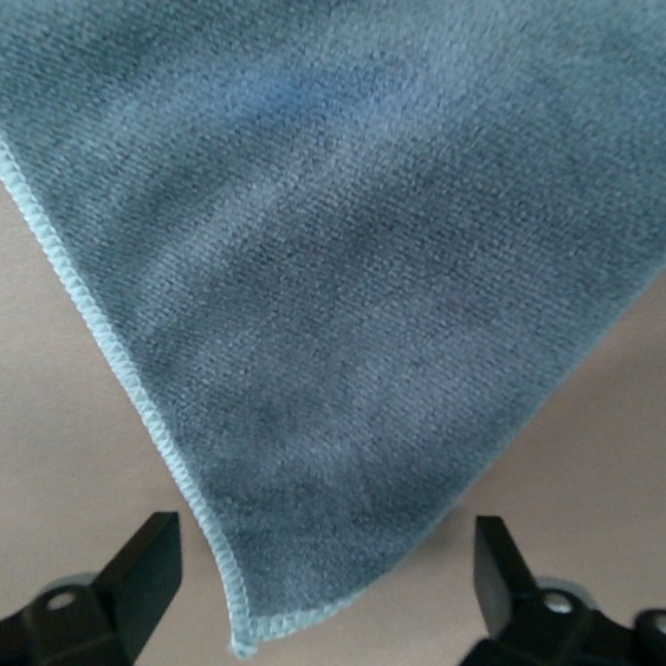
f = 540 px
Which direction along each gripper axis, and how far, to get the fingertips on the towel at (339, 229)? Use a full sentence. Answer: Your fingertips get to the towel at (339, 229) if you move the hand 3mm right, 89mm up and 17mm back.
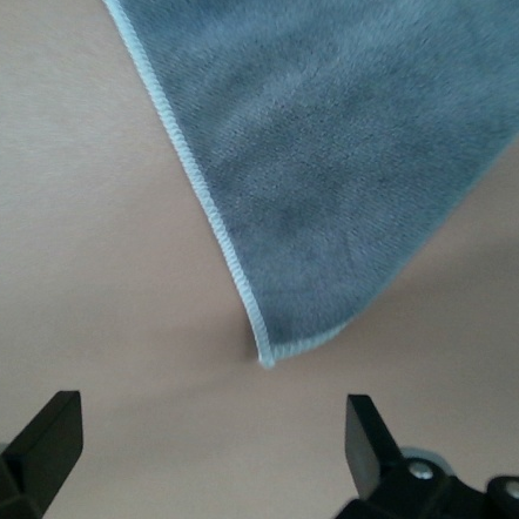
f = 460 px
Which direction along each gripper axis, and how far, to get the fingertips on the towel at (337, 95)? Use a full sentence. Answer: Your fingertips get to the towel at (337, 95) if you move the hand 50mm right, 117mm up and 47mm forward.
